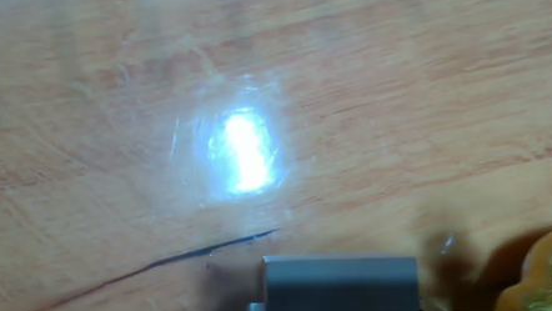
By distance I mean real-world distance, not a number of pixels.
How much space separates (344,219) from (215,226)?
0.220 ft

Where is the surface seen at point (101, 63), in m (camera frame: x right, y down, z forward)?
(-0.091, -0.048, 0.294)

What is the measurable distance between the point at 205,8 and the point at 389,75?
0.103 metres

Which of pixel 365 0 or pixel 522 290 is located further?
pixel 365 0

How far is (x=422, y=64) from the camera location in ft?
1.009

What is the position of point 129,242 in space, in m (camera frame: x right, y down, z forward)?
(-0.075, 0.045, 0.285)

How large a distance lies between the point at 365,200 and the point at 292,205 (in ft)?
0.124

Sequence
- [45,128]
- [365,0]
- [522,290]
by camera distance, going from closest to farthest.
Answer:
[522,290] < [45,128] < [365,0]

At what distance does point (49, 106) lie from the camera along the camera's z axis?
0.289m

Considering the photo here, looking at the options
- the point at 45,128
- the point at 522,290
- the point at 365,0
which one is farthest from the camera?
the point at 365,0

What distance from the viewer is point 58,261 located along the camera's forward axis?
0.281m

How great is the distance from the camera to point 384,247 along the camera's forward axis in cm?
29.6

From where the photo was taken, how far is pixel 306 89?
0.301 metres

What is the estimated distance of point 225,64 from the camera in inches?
11.77

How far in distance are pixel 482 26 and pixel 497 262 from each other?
12.4 centimetres

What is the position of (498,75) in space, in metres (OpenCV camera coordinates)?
(0.117, -0.042, 0.310)

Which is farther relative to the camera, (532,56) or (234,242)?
(532,56)

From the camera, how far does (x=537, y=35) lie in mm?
314

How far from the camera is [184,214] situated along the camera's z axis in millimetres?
289

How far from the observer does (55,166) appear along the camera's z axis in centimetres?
28.6

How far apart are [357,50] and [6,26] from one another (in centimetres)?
18.5

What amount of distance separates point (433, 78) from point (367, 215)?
0.265 feet

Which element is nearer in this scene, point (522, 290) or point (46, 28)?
point (522, 290)
